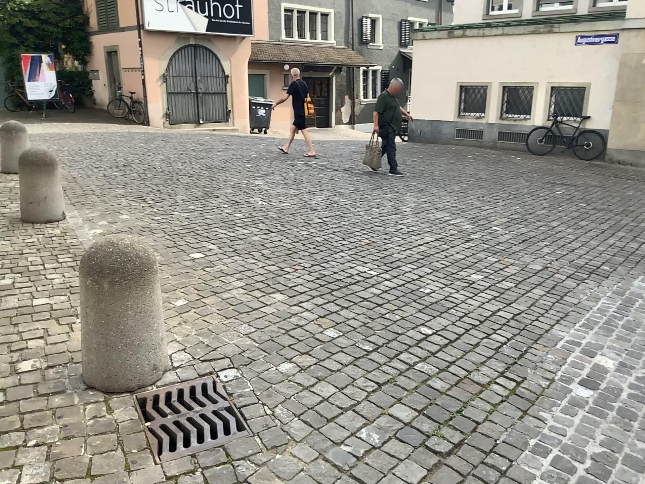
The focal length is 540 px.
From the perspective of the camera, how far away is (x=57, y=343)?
9.32ft

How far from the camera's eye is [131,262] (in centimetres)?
237

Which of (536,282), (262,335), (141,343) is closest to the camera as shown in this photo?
(141,343)

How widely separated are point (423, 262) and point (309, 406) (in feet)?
8.12

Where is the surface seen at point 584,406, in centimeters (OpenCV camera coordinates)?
(131, 80, 264)

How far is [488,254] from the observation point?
16.3 feet

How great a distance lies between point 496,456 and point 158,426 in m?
1.41

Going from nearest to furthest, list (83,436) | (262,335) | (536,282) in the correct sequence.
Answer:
(83,436), (262,335), (536,282)

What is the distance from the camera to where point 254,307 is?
3432 millimetres

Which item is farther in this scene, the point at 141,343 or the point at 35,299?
the point at 35,299

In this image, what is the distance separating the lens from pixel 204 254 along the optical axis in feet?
14.3

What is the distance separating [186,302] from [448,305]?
177 centimetres

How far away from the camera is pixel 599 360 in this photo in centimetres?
313

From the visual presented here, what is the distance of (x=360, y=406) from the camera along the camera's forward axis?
8.03 feet

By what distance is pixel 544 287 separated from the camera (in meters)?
4.23

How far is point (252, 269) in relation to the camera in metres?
4.11

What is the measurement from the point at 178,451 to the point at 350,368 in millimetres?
991

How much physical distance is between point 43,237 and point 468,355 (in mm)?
3675

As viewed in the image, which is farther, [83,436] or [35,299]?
[35,299]

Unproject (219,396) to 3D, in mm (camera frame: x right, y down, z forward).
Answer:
(-453, 710, 2486)

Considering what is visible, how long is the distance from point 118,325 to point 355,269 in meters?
2.26

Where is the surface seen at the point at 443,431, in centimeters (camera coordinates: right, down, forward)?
(55, 82, 233)

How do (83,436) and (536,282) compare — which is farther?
(536,282)
